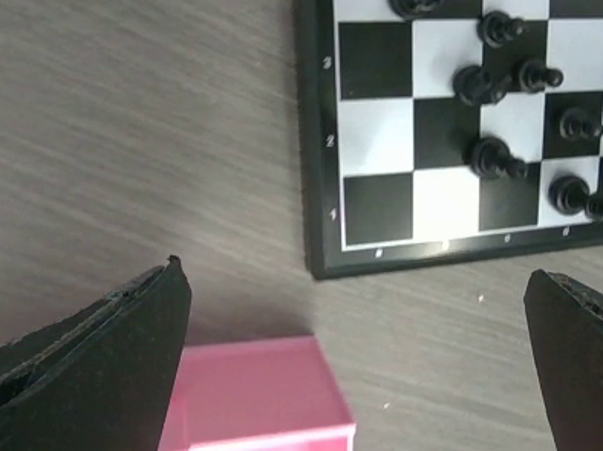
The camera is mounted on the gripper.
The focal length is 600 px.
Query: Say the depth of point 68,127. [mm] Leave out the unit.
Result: 245
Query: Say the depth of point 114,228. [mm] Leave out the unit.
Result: 259
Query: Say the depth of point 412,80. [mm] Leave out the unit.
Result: 245
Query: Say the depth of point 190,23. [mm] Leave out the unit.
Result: 241
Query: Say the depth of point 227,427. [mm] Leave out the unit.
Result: 219
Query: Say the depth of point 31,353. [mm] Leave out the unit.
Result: 93
